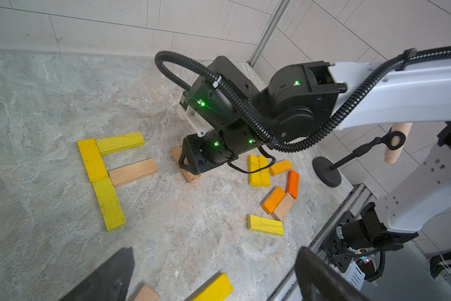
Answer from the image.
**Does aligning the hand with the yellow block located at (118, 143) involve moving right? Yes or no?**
No.

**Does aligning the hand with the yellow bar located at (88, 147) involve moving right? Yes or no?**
No.

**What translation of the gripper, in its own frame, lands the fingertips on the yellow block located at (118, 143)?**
19.7 centimeters left, 4.9 centimeters down, 26.1 centimeters forward.

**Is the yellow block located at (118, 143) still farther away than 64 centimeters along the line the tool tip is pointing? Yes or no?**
No.

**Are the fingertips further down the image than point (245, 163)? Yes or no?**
Yes.

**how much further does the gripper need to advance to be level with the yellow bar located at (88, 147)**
23.1 centimeters.

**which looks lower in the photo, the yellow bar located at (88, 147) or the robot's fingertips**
The robot's fingertips.

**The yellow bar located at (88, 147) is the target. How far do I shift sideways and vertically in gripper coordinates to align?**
23.8 centimeters left, 4.4 centimeters down.

